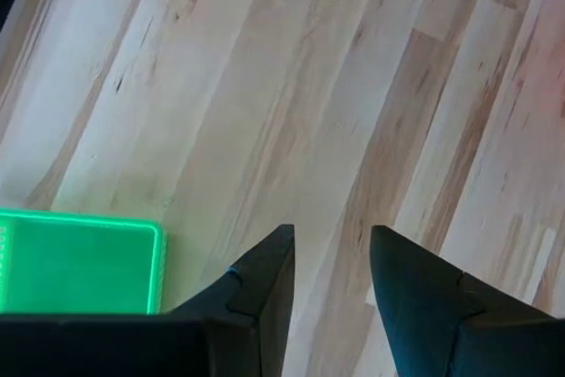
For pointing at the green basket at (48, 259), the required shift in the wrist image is down.
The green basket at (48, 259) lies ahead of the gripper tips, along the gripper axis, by 158 mm.
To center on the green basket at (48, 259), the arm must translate left.
